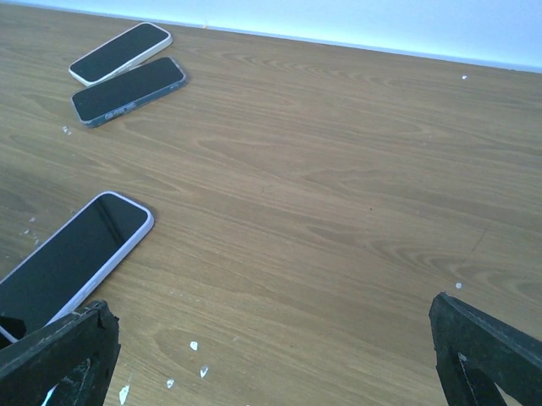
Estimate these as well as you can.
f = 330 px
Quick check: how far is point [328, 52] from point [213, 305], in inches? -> 14.7in.
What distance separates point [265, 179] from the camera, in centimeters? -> 35.3cm.
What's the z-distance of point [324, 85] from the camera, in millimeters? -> 428mm.
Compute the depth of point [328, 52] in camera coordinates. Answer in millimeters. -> 465mm.
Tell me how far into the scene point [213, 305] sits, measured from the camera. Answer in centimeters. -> 28.5cm.
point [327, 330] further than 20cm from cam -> Yes.
